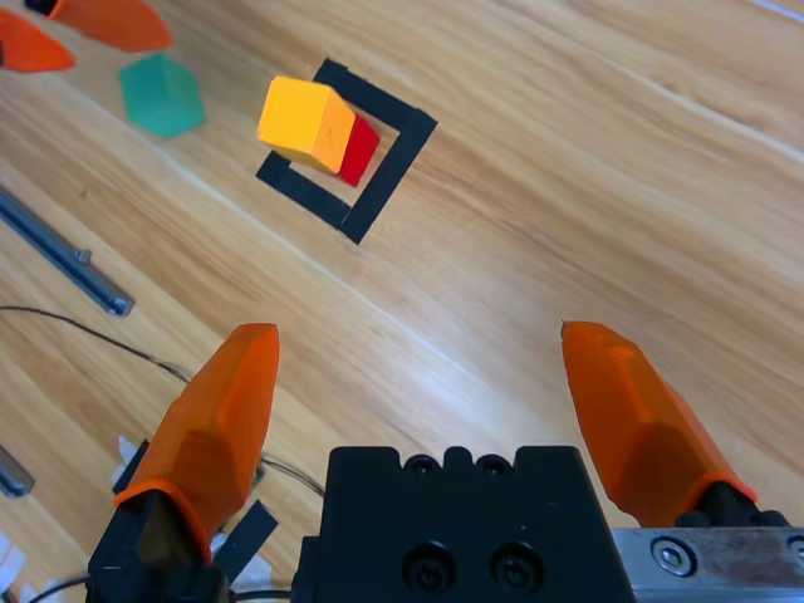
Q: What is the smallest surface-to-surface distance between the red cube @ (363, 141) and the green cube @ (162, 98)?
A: 0.139 m
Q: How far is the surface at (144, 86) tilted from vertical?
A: 90°
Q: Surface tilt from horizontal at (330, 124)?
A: 85°
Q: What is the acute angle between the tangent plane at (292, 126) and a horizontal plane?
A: 1°
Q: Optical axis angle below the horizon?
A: 75°
